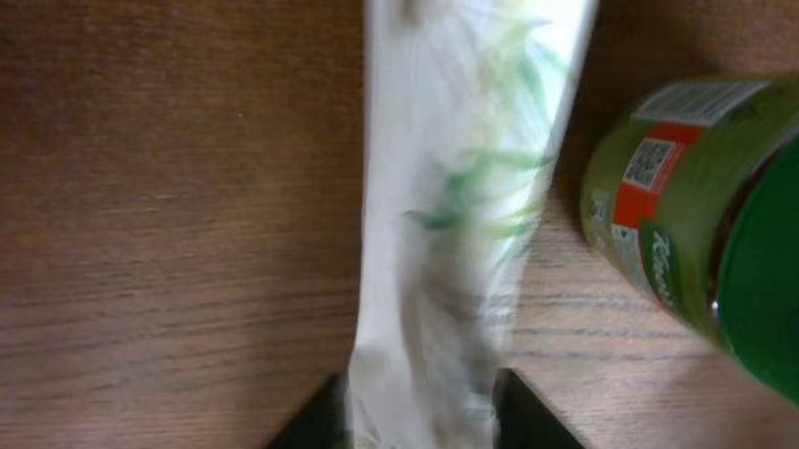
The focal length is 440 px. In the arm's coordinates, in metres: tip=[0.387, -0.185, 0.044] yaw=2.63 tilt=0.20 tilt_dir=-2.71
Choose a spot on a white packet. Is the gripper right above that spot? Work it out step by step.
White packet: pixel (473, 60)
Going straight down, the gripper lands at: (409, 330)
Error right in the picture ≈ 0.016 m
Error up in the picture ≈ 0.072 m
Picture right, in the arm's axes = (cos(yaw), sin(yaw)) = (cos(2.63), sin(2.63)) = (-0.872, 0.490)
Picture up, in the arm's axes = (-sin(yaw), cos(yaw)) = (-0.490, -0.872)
Move = error right × picture right + error up × picture up = 0.016 × (-0.872, 0.490) + 0.072 × (-0.490, -0.872) = (-0.049, -0.055) m
Target = tip + move = (0.387, -0.185) + (-0.049, -0.055) = (0.338, -0.240) m
Distance to move = √((-0.049)² + (-0.055)²) = 0.074 m
Lined up (within 0.02 m)? 0.074 ≥ 0.02, so no
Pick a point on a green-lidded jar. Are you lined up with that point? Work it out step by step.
Green-lidded jar: pixel (716, 187)
Going straight down, the gripper lands at: (409, 330)
Error right in the picture ≈ 0.054 m
Error up in the picture ≈ 0.047 m
Picture right, in the arm's axes = (cos(yaw), sin(yaw)) = (cos(2.63), sin(2.63)) = (-0.872, 0.490)
Picture up, in the arm's axes = (-sin(yaw), cos(yaw)) = (-0.490, -0.872)
Move = error right × picture right + error up × picture up = 0.054 × (-0.872, 0.490) + 0.047 × (-0.490, -0.872) = (-0.070, -0.015) m
Target = tip + move = (0.387, -0.185) + (-0.070, -0.015) = (0.317, -0.200) m
Distance to move = √((-0.070)² + (-0.015)²) = 0.072 m
Lined up (within 0.02 m)? 0.072 ≥ 0.02, so no
